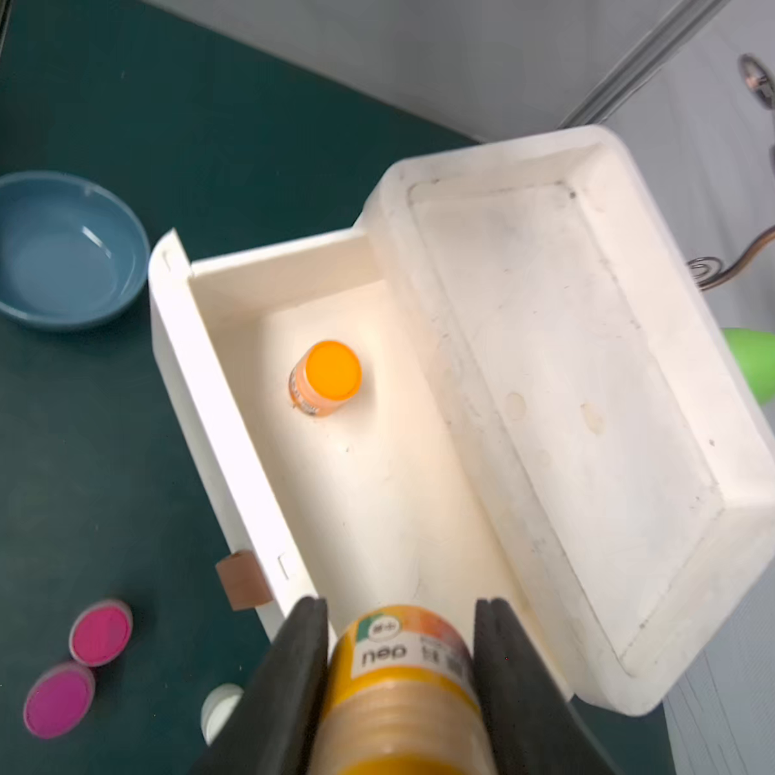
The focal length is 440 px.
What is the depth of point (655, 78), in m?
0.643
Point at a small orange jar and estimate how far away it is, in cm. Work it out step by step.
Location: (324, 380)
Endpoints: (297, 407), (352, 351)
Span in pixels = sqrt((352 - 297)^2 + (407 - 351)^2) = 78 px
True span: about 4.2 cm
Distance from the camera = focal length * true span / span in pixels = 440 * 4.2 / 78 = 23.7 cm
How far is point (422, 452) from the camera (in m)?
0.280
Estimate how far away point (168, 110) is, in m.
0.478
